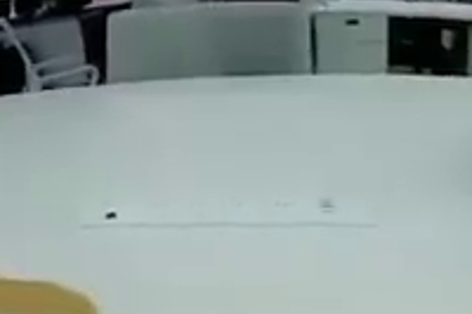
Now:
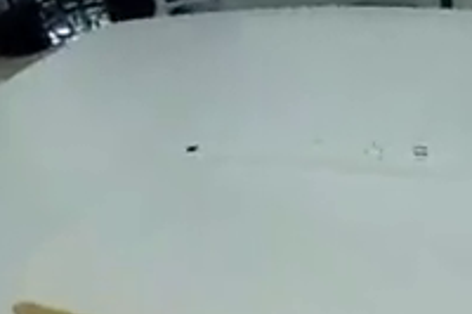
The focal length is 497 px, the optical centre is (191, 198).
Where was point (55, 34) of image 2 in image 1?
out of view
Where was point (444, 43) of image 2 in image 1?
[329, 105]
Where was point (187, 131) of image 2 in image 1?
[99, 198]
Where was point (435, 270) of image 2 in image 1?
[363, 301]
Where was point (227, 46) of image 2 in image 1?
[119, 117]
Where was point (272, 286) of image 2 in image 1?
out of view
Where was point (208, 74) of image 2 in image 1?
[107, 144]
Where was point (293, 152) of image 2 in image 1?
[208, 212]
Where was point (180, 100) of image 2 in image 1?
[85, 170]
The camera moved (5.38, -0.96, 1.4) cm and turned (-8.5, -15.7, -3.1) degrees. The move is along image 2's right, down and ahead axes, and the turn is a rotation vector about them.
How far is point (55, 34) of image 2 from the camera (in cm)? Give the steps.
In image 1: out of view, so can't triangulate
Depth ≈ 420.4 cm
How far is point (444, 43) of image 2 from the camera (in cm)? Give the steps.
In image 1: (329, 105)
Lens distortion: too large to triangulate
Depth ≈ 63.9 cm
